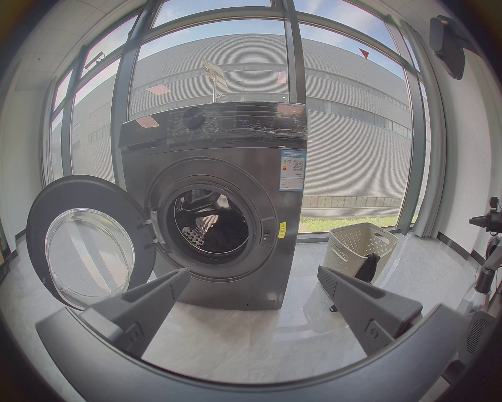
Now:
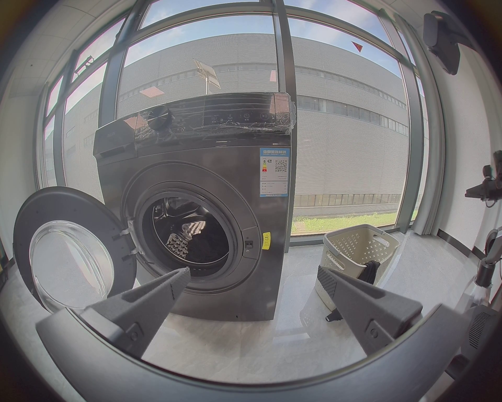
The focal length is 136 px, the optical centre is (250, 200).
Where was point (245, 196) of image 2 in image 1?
[267, 190]
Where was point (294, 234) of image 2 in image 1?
[300, 232]
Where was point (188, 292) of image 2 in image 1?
[204, 280]
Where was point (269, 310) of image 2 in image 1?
[279, 299]
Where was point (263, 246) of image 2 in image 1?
[279, 235]
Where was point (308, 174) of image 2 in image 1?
[313, 176]
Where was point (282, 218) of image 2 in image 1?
[297, 211]
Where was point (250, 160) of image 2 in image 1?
[273, 160]
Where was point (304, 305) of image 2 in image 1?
[309, 297]
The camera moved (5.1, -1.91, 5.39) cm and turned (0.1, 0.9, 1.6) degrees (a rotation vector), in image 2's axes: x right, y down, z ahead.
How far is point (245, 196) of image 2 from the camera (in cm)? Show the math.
In image 1: (267, 190)
Lens distortion: small
Without the rotation = (267, 190) rotated by (-0.1, -0.9, -1.6) degrees = (265, 190)
Parallax in x = 265 − 245 = 20 px
Pixels from centre = 265 − 250 = 15 px
Depth = (focal length × move right − pixels from centre × move ahead) / parallax = (136 × 5.1 − 15 × 5.39) / 20 = (693.6 − 80.85) / 20 = 612.75 / 20 = 30.6 cm
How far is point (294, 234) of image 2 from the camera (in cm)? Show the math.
In image 1: (300, 232)
Lens distortion: small
Without the rotation = (300, 232) rotated by (-0.1, -0.9, -1.6) degrees = (298, 231)
Parallax in x = 298 − 294 = 4 px, too small to triangulate
Estimated depth ≈ 109.2 cm
